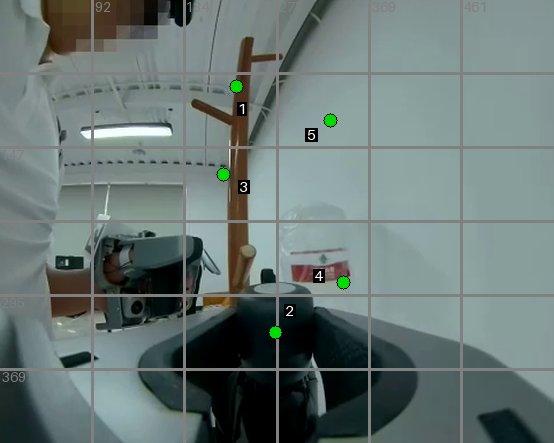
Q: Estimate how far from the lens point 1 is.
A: 30.7 centimetres
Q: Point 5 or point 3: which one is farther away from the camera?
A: Point 3
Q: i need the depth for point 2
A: 9.2 centimetres
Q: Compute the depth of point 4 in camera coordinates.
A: 53.6 centimetres
